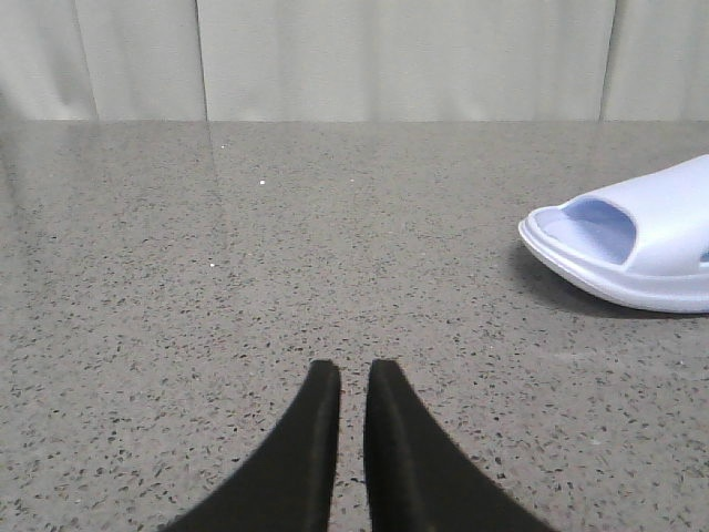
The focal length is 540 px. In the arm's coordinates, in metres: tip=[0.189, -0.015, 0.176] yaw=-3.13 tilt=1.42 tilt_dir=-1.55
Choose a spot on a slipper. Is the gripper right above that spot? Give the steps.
Slipper: at (628, 241)
Going straight down, the gripper lands: below the picture
Gap right in the picture ≈ 0.142 m
Gap up in the picture ≈ 0.163 m
Picture right, in the arm's axes = (cos(yaw), sin(yaw)) = (cos(-3.13), sin(-3.13)) = (-1.000, -0.012)
Picture up, in the arm's axes = (-sin(yaw), cos(yaw)) = (0.012, -1.000)
Move = gap right * picture right + gap up * picture up = 0.142 * (-1.000, -0.012) + 0.163 * (0.012, -1.000) = (-0.140, -0.165) m
Target = tip + move = (0.189, -0.015) + (-0.140, -0.165) = (0.049, -0.180) m
Length of the move = sqrt((-0.140)^2 + (-0.165)^2) = 0.216 m
Lined up (within 0.02 m)? 0.216 >= 0.02, so no
